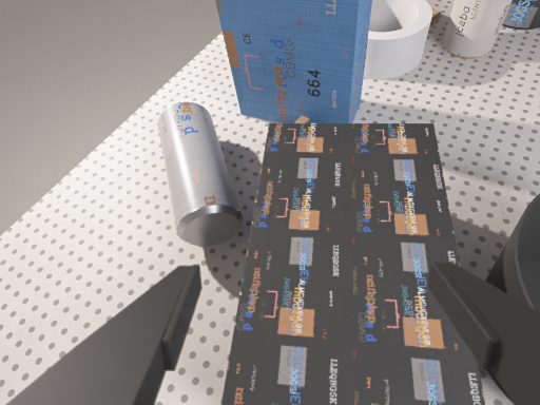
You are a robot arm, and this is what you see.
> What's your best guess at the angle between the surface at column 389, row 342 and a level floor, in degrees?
About 0°.
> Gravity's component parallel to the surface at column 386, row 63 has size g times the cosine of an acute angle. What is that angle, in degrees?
About 0°.
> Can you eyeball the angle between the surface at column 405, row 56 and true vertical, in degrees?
About 0°.
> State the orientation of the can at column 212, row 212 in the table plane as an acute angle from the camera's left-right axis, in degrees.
About 73°.
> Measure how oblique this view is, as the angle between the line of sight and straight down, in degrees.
About 35°.
